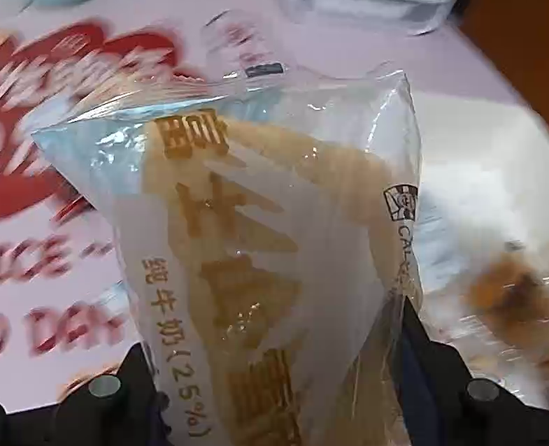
camera to the spot at (546,8) distance pls
I need it in centimetres. Leave out the unit.
149.6
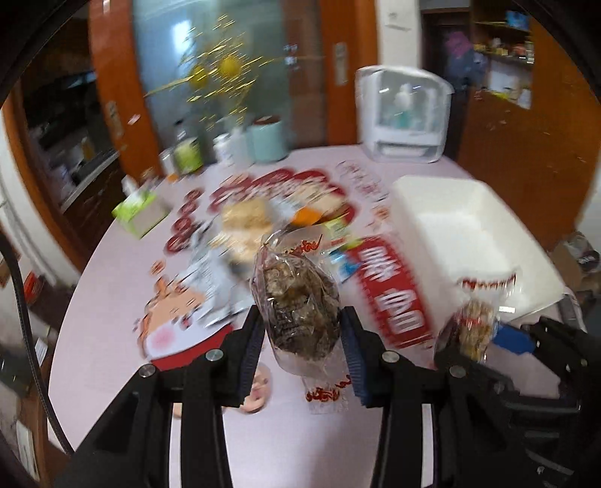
camera to the spot at (378,350) distance pls
I need it in centimetres. Leave out the unit.
8.4
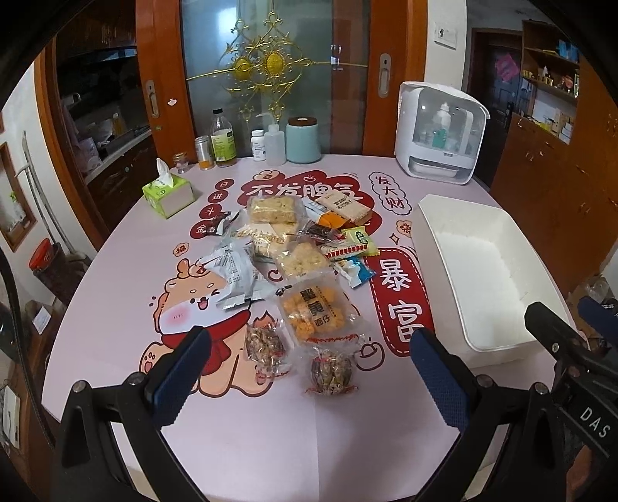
camera to the spot at (209,408) distance pls
I need it in centimetres. Leave out the unit.
23.7
